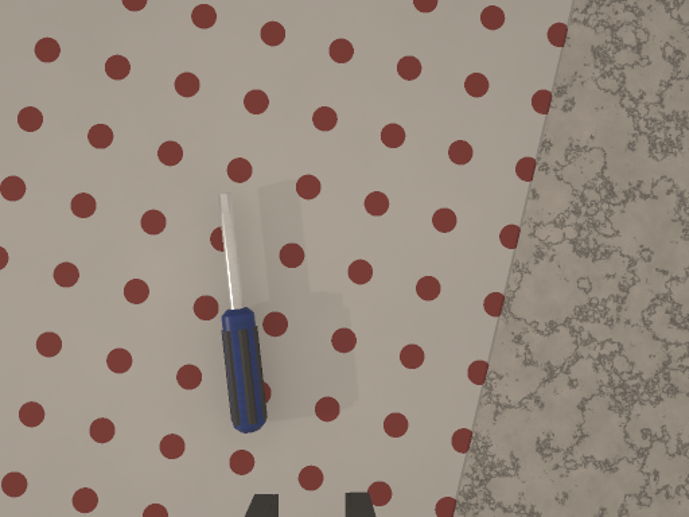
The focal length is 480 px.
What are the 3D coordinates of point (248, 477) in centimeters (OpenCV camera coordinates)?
(-5.1, 11.5, 25.5)

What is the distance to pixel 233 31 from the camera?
0.26m

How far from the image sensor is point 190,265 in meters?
0.26

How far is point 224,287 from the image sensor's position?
0.26 meters

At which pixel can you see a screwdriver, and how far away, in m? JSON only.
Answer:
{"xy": [240, 338], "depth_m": 0.238}

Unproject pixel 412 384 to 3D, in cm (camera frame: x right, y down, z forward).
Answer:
(3.6, 6.7, 25.7)

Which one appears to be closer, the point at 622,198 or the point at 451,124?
the point at 451,124

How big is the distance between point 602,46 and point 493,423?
0.87m

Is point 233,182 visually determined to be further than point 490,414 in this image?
No

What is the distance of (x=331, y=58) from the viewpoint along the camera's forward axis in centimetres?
25.7

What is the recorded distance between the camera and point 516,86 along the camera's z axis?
0.26m

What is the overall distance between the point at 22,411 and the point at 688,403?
126.9 centimetres

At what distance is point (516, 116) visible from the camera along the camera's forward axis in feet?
0.85

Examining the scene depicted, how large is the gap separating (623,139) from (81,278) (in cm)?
115.4

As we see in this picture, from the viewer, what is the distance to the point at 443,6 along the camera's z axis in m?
0.26

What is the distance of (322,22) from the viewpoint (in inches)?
10.13

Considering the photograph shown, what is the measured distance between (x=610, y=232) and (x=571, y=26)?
465mm
